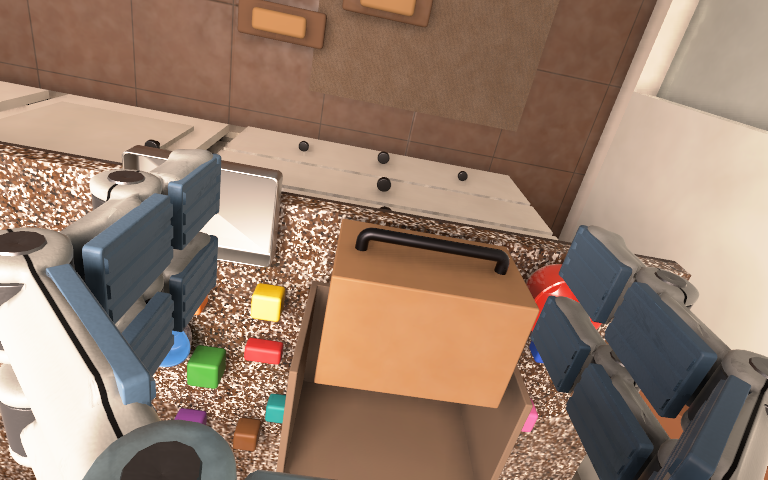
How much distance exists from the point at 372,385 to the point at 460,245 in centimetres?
20.6

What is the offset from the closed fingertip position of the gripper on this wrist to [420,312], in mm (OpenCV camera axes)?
(39, 76, 363)

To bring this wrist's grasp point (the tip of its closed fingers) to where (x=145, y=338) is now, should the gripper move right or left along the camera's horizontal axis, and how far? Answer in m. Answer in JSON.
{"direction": "left", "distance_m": 0.058}

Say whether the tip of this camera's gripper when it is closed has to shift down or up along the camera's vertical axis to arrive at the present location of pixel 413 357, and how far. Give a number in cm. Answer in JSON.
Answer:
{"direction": "down", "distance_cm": 13.5}

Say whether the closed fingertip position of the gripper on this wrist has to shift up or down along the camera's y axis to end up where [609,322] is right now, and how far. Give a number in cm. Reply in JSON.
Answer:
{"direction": "down", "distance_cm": 1.8}

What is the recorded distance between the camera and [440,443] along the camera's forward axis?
721 millimetres

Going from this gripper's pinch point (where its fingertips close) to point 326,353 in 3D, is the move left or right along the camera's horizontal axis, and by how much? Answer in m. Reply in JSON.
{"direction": "left", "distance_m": 0.071}

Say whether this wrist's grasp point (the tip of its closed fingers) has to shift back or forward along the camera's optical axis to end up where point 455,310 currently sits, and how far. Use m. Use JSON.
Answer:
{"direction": "forward", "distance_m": 0.362}

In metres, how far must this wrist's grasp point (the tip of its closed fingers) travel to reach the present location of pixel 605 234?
0.07

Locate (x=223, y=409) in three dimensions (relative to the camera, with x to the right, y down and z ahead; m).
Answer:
(-0.295, 0.312, 0.828)

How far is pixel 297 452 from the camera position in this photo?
0.66 meters

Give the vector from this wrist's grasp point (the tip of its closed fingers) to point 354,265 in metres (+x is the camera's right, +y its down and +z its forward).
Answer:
(-0.036, 0.023, 0.369)

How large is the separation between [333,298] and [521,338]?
0.23 m

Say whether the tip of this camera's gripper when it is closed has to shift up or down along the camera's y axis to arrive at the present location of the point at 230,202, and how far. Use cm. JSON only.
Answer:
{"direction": "up", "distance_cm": 6.0}

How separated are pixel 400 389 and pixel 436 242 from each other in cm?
19.0

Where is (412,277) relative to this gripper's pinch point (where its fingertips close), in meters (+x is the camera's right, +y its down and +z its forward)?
(0.030, 0.037, 0.371)

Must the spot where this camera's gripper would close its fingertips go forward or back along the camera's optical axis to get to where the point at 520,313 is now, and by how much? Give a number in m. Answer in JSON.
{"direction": "forward", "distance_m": 0.364}

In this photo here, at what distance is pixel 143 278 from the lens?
9.8 centimetres

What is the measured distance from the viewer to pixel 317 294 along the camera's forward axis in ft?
2.30

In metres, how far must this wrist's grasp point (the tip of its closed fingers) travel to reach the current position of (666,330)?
0.08
